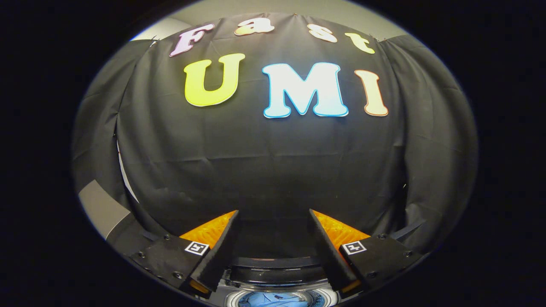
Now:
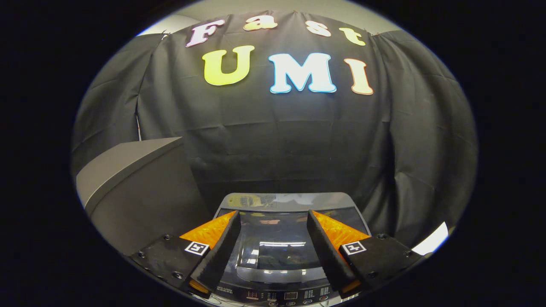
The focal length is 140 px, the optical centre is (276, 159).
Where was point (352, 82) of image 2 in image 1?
[365, 101]
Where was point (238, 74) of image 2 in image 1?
[224, 91]
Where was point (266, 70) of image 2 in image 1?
[259, 86]
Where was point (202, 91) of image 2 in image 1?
[182, 114]
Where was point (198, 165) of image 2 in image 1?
[182, 200]
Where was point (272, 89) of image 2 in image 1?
[266, 113]
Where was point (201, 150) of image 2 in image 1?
[185, 184]
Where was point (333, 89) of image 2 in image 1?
[345, 112]
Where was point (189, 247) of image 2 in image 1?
on the gripper
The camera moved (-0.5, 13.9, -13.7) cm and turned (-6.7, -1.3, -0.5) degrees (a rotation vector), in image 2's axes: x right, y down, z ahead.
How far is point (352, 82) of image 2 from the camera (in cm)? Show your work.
In image 1: (365, 101)
Lens distortion: too large to triangulate
Depth by eye ≈ 58.0 cm
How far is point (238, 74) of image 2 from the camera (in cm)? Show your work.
In image 1: (224, 91)
Lens distortion: too large to triangulate
Depth by eye ≈ 61.7 cm
